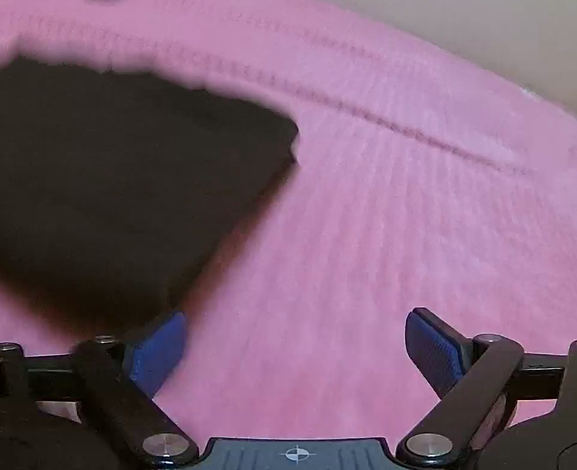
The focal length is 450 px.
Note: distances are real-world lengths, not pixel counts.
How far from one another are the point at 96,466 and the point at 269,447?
0.025m

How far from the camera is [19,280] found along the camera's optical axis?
0.205 metres

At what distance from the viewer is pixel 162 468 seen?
5.6 cm

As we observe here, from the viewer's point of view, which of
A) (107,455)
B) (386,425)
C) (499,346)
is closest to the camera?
(107,455)

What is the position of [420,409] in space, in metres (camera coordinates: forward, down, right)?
(0.216, 0.092, 0.069)

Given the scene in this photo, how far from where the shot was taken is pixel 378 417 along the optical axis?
8.12 inches

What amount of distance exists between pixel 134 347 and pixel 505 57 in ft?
4.734

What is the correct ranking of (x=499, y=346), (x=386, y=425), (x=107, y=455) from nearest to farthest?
(x=107, y=455) → (x=499, y=346) → (x=386, y=425)

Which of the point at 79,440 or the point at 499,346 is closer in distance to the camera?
the point at 79,440

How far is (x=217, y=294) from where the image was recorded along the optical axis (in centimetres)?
24.6

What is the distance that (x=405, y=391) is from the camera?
0.224m

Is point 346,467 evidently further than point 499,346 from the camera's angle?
No

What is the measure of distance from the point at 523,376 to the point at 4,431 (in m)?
0.099

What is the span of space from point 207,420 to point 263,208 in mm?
171

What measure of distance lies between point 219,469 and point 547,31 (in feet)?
4.919

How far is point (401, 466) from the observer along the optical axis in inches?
2.19

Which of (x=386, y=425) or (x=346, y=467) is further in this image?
(x=386, y=425)

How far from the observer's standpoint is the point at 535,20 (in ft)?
3.682

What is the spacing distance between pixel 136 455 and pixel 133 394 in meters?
0.018

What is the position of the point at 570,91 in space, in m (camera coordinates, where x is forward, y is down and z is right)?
(1.177, -0.451, 0.904)

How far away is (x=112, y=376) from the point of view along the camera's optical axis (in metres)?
0.079

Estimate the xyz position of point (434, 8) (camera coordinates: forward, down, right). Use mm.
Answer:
(1216, -701, 455)

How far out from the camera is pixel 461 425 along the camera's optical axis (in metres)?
0.064
